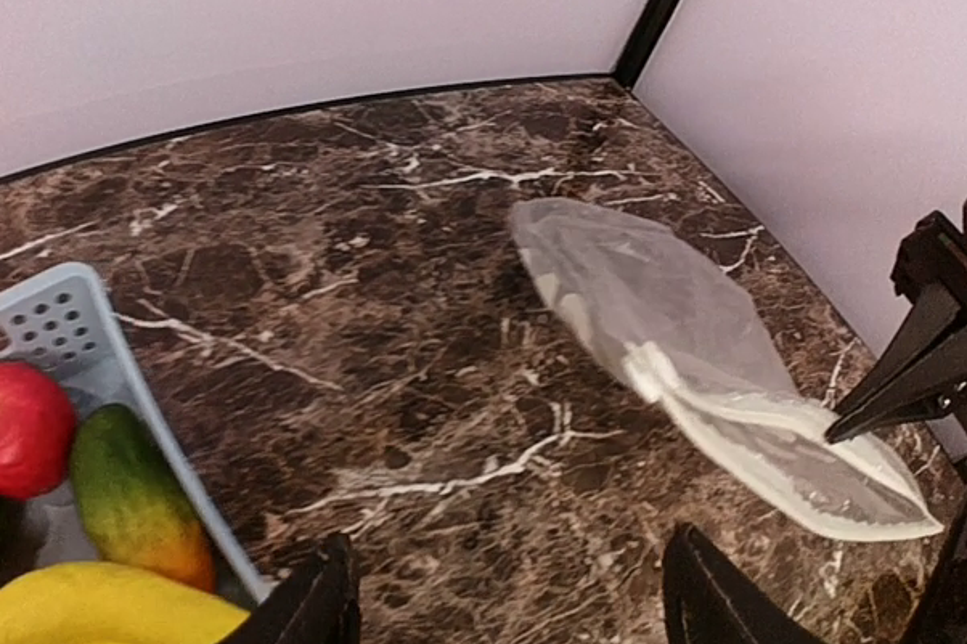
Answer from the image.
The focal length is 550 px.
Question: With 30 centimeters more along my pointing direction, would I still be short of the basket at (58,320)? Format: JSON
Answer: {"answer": false}

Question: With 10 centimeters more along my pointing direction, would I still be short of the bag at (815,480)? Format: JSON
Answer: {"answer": false}

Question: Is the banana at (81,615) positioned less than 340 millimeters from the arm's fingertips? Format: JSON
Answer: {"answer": true}

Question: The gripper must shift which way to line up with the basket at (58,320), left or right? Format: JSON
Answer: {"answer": "left"}

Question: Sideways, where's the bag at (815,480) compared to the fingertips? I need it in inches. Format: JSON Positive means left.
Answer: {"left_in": -4.9}

